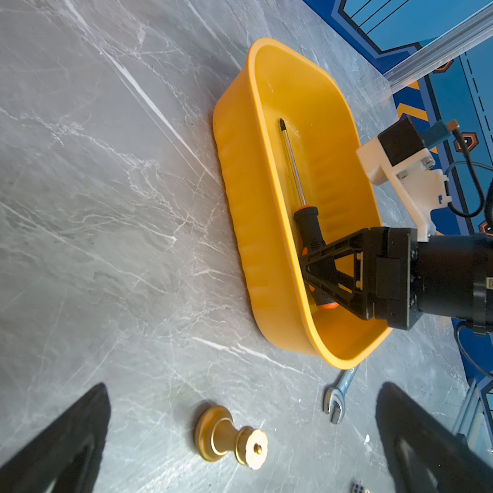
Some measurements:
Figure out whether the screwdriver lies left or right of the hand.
Right!
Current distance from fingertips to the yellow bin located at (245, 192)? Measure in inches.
Close to 5.8 in.
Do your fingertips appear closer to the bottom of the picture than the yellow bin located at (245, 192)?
Yes.
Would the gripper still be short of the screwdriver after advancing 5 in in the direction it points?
Yes.
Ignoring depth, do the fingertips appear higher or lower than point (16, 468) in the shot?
In the shot, the fingertips appear higher than point (16, 468).
